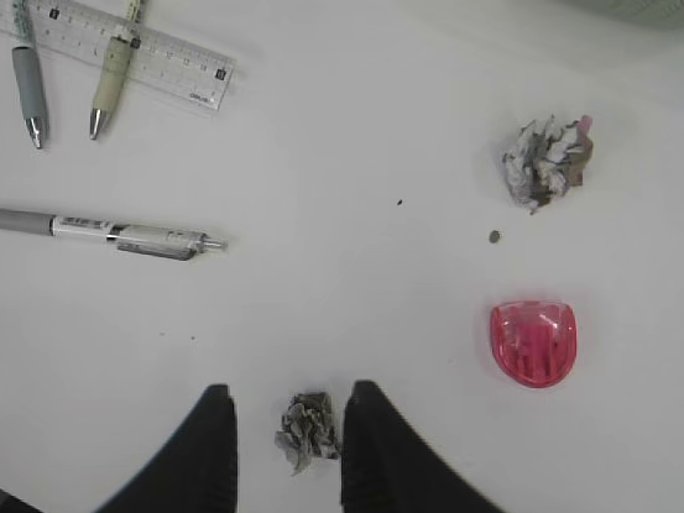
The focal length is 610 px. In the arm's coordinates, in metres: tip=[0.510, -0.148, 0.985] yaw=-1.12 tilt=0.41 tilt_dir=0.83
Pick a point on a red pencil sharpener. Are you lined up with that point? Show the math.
Red pencil sharpener: pixel (533, 333)
Where the gripper would land: (338, 303)
Gap right in the image ≈ 0.092 m
Gap up in the image ≈ -0.011 m
Image right, in the arm's axes = (cos(yaw), sin(yaw)) = (cos(-1.12), sin(-1.12)) = (0.436, -0.900)
Image up, in the arm's axes = (-sin(yaw), cos(yaw)) = (0.900, 0.436)
Move = gap right · image right + gap up · image up = 0.092 · (0.436, -0.900) + (-0.011) · (0.900, 0.436) = (0.030, -0.088) m
Goal = tip + move = (0.510, -0.148) + (0.030, -0.088) = (0.540, -0.236) m
Distance to move = √(0.030² + (-0.088)²) = 0.093 m
Lined up (within 0.02 m)? 0.093 ≥ 0.02, so no
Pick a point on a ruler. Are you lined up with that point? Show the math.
Ruler: pixel (168, 64)
Where the gripper would land: (338, 303)
Gap right in the image ≈ -0.091 m
Gap up in the image ≈ 0.129 m
Image right, in the arm's axes = (cos(yaw), sin(yaw)) = (cos(-1.12), sin(-1.12)) = (0.436, -0.900)
Image up, in the arm's axes = (-sin(yaw), cos(yaw)) = (0.900, 0.436)
Move = gap right · image right + gap up · image up = -0.091 · (0.436, -0.900) + 0.129 · (0.900, 0.436) = (0.076, 0.138) m
Goal = tip + move = (0.510, -0.148) + (0.076, 0.138) = (0.586, -0.010) m
Distance to move = √(0.076² + 0.138²) = 0.158 m
Lined up (within 0.02 m)? 0.158 ≥ 0.02, so no
